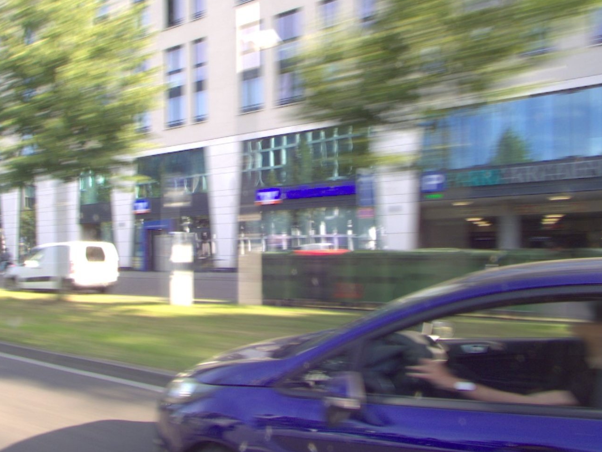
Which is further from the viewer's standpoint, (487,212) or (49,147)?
(487,212)

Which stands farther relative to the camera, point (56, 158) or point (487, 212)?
point (487, 212)

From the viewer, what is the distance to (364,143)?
811 centimetres

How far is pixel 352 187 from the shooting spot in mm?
22339

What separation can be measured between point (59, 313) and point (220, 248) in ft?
50.8

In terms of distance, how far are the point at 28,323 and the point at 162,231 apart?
1905cm

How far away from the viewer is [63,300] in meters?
11.7

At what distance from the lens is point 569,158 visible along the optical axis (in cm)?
1896

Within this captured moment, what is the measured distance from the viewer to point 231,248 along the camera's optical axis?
82.2ft

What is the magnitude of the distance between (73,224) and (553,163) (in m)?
28.0

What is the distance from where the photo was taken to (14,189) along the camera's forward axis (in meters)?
10.2

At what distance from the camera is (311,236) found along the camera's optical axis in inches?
926

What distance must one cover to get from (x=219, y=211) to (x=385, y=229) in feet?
30.2

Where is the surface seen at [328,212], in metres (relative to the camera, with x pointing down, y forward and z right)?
(-0.63, 23.28, 1.31)

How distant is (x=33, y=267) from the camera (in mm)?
14943

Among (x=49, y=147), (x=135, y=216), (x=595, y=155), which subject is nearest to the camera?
(x=49, y=147)

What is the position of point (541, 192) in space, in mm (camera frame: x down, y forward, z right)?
(-1198, 19261, 9240)

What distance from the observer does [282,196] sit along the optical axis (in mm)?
24013

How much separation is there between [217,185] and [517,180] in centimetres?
1451

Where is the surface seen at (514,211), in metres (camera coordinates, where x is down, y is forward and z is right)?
(-0.54, 21.17, 9.07)

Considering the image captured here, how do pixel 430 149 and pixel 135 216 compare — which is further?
pixel 135 216

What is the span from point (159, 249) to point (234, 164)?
23.5 ft

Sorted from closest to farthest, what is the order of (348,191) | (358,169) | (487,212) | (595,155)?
(358,169) < (595,155) < (348,191) < (487,212)
